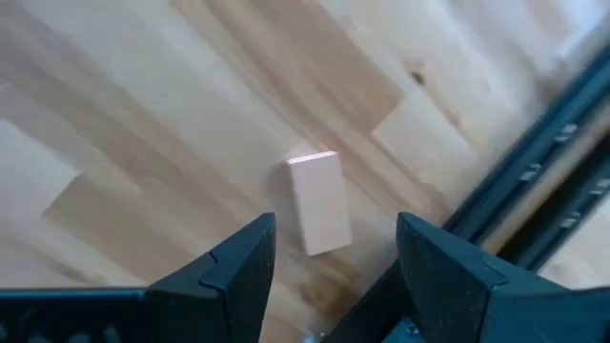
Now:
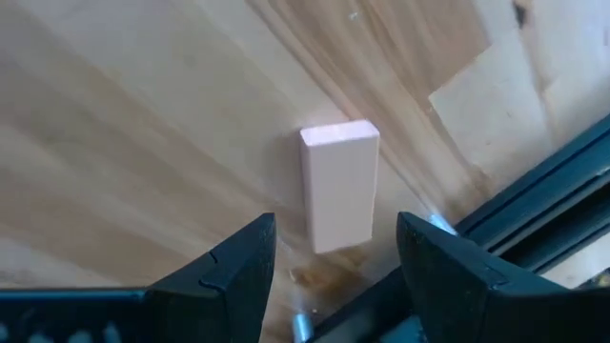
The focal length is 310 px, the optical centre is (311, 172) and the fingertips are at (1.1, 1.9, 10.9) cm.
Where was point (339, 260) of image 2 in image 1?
[335, 275]
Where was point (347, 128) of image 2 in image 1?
[317, 154]
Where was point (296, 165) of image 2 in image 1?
[287, 187]
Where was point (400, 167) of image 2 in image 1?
[367, 189]
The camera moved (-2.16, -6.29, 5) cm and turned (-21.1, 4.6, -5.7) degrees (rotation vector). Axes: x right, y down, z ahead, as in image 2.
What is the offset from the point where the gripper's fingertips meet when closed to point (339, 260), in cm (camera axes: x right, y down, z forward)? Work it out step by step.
Same point in image 1: (335, 275)
Lens distortion: small
Without the rotation = (335, 275) rotated by (21.1, -4.6, 5.7) degrees = (305, 158)
Shift in y = 158 - 260 = -102 px
Pixels from centre = 158 - 172 = -14 px
Depth = (focal length × move down - pixels from centre × move ahead) / shift = (310 × (-6.29) - (-14) × 5) / (-102) = (-1949.9 - (-70)) / (-102) = -1879.9 / (-102) = 18.4 cm
Right of the camera = (x - centre x) × depth / focal length = (339 - 311) × 18.4 / 310 = 1.7 cm
Down from the camera = (y - centre y) × depth / focal length = (260 - 172) × 18.4 / 310 = 5.2 cm
Offset = (right, down, depth) - fingertips = (1.7, 5.2, 18.4) - (1.1, 1.9, 10.9) = (0.6, 3.3, 7.5) cm
Would closing now pinch that exact spot? no
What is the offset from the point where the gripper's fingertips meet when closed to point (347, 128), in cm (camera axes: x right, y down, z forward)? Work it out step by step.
Same point in image 1: (317, 154)
Lens distortion: small
Without the rotation = (317, 154) rotated by (21.1, -4.6, 5.7) degrees = (299, 31)
Shift in y = 31 - 128 = -97 px
Pixels from centre = 31 - 172 = -141 px
Depth = (focal length × move down - pixels from centre × move ahead) / shift = (310 × (-6.29) - (-141) × 5) / (-97) = (-1949.9 - (-705)) / (-97) = -1244.9 / (-97) = 12.8 cm
Right of the camera = (x - centre x) × depth / focal length = (347 - 311) × 12.8 / 310 = 1.5 cm
Down from the camera = (y - centre y) × depth / focal length = (128 - 172) × 12.8 / 310 = -1.8 cm
Offset = (right, down, depth) - fingertips = (1.5, -1.8, 12.8) - (1.1, 1.9, 10.9) = (0.4, -3.7, 1.9) cm
Would closing now pinch that exact spot? no
